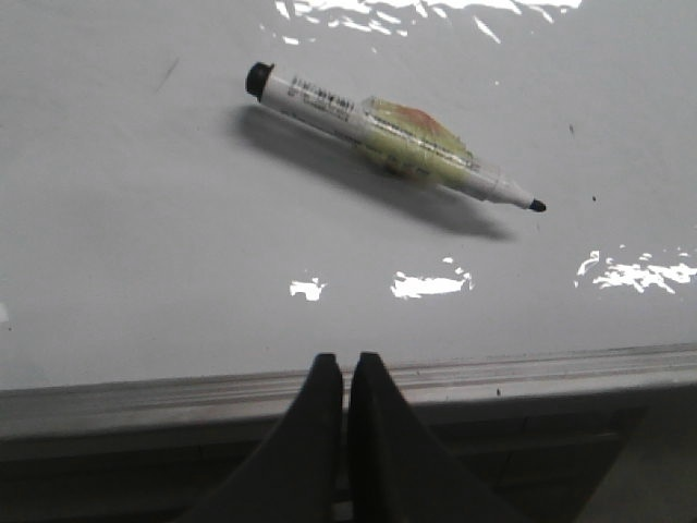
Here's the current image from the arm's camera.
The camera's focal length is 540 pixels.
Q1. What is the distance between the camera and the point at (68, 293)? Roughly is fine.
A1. That's 21 cm.

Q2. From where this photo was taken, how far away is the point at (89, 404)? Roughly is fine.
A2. 21 cm.

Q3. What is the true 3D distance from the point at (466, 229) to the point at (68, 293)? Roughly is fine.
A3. Straight line: 17 cm.

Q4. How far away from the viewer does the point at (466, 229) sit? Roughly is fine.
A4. 24 cm.

